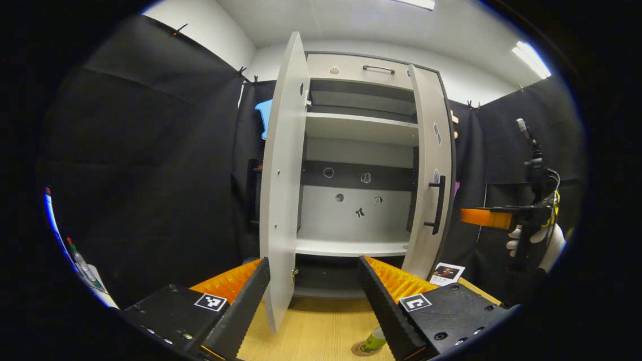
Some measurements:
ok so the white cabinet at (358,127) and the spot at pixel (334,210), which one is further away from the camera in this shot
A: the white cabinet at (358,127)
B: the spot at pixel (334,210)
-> B
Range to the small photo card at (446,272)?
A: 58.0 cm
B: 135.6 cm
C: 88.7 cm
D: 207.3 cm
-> A
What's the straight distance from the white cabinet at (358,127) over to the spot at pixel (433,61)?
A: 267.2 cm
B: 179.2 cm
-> B
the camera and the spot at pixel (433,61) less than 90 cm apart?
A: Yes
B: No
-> B
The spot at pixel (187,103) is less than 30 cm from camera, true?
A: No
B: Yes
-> A
